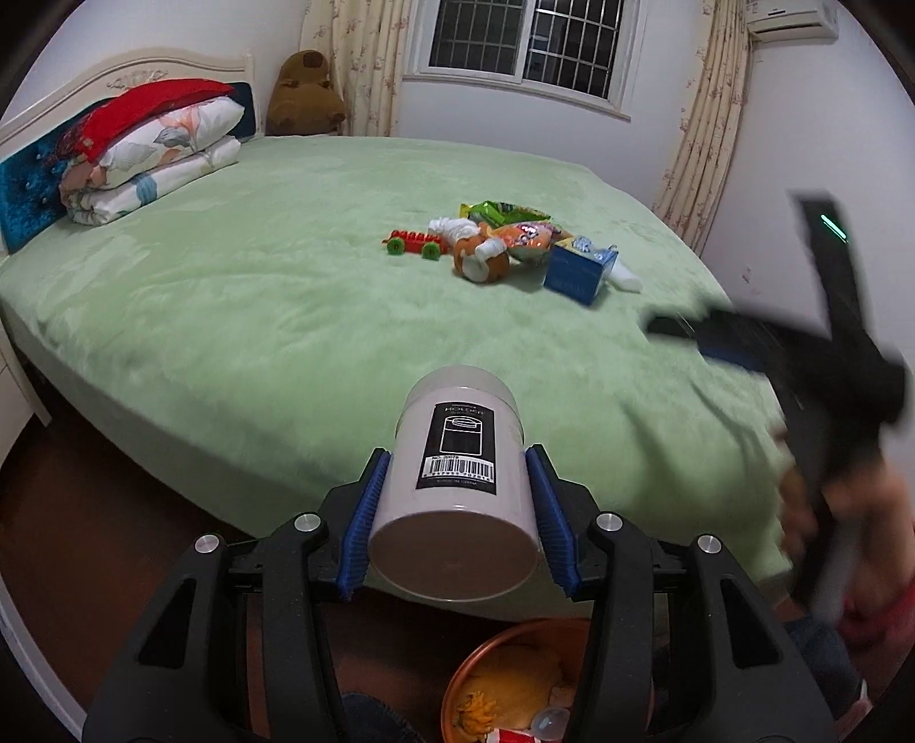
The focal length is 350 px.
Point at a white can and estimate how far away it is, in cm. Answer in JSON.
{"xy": [456, 527], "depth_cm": 7.8}
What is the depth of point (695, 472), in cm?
19.2
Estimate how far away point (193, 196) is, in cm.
63.8
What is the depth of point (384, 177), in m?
0.708
